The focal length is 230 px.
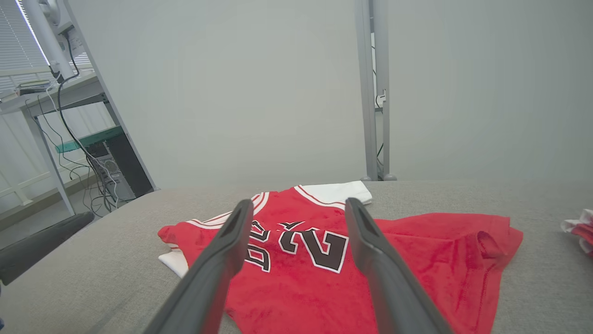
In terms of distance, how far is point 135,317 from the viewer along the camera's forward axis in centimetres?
25.5

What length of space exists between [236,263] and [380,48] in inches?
25.80

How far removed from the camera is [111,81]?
34.48 inches

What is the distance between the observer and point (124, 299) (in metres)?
0.283

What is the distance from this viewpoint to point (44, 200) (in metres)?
1.609

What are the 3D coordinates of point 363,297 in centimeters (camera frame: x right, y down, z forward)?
(6.4, 12.0, 21.1)

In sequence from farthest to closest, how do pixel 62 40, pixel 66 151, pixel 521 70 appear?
1. pixel 66 151
2. pixel 62 40
3. pixel 521 70

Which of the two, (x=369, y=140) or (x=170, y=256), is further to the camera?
(x=369, y=140)

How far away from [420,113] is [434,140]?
8.7cm

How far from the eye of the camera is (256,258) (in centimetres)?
27.9

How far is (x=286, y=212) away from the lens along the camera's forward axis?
1.222ft

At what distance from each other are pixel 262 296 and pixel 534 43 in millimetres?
732

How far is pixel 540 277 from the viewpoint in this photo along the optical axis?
0.198 meters

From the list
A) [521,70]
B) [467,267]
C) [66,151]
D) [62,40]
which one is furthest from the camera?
[66,151]

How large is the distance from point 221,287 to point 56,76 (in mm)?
1278

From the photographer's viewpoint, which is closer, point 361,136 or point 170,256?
point 170,256

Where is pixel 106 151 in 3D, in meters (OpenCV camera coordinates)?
(-1.123, -0.098, 1.328)

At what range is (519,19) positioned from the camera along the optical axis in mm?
460

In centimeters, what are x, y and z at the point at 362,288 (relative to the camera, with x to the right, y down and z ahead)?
(6.5, 11.6, 21.9)

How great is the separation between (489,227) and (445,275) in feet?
0.250

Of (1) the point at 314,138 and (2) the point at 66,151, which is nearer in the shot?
(1) the point at 314,138

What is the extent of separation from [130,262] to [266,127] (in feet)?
1.732

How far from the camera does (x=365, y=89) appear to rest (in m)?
0.631
